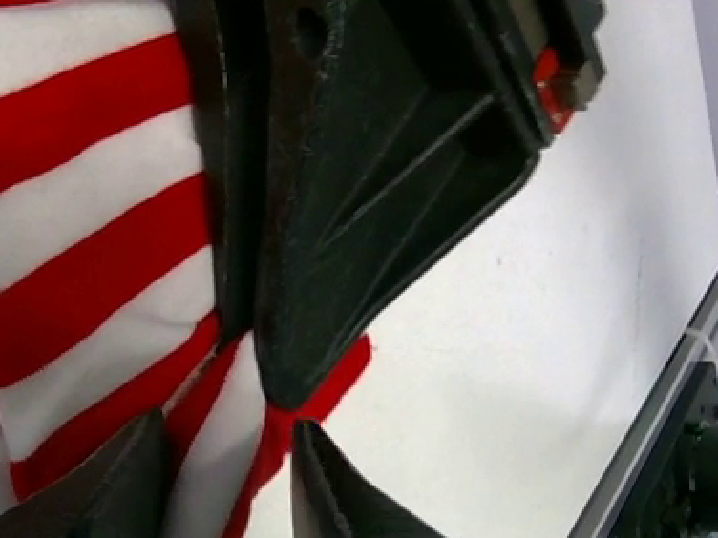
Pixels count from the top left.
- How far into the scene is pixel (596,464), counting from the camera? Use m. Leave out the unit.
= 0.384
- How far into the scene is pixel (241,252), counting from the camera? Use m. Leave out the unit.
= 0.166
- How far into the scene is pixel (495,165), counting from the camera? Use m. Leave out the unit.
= 0.174
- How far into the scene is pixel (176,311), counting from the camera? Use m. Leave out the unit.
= 0.163
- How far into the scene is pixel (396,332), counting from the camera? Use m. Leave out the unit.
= 0.246
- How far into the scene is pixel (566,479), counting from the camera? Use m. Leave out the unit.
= 0.352
